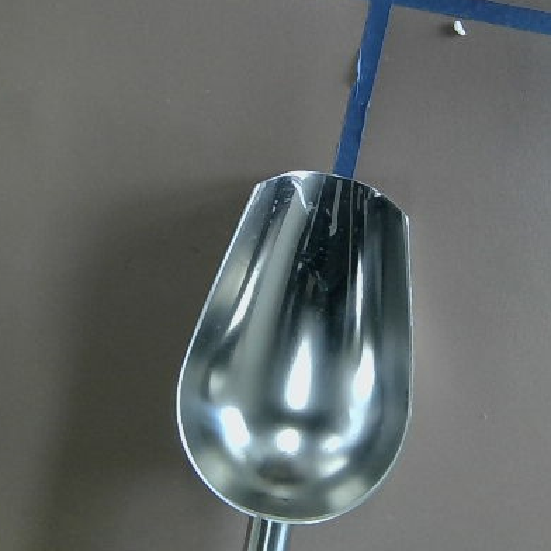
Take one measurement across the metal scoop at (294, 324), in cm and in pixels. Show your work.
Actual size ≈ 14.8 cm
Endpoints: (294, 173), (294, 522)
Size in the image = 522 - 173 = 349 px
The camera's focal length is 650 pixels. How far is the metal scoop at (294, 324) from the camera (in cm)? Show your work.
Depth = focal length · actual size / size in the image = 650 · 14.8 / 349 = 27.6 cm
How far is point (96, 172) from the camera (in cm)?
31.4
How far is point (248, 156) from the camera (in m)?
0.310
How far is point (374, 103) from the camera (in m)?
0.306
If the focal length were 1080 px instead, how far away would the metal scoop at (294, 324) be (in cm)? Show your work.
Depth = focal length · actual size / size in the image = 1080 · 14.8 / 349 = 45.8 cm
